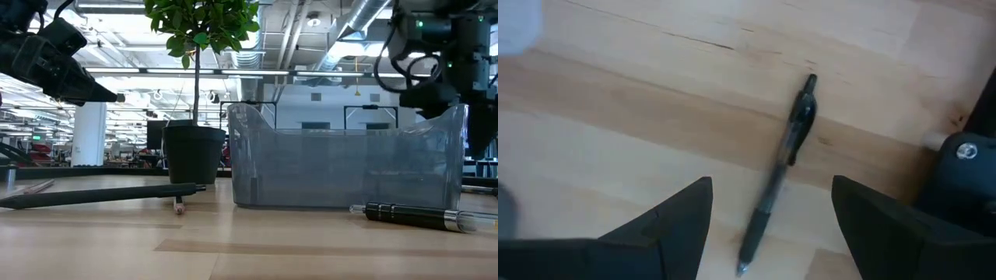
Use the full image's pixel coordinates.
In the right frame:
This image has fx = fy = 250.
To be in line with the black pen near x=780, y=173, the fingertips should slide 0.9 cm right.
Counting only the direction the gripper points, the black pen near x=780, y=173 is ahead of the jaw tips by 4.3 cm.
